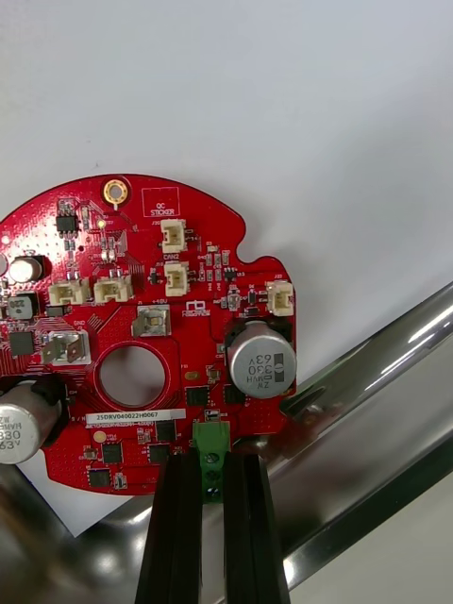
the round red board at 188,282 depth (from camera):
10 centimeters
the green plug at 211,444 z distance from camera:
11 centimeters
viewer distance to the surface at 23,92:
10 centimeters
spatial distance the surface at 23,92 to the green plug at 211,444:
11 centimeters
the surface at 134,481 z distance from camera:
11 centimeters
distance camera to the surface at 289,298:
10 centimeters
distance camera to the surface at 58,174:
11 centimeters
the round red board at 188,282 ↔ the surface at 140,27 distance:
7 centimeters
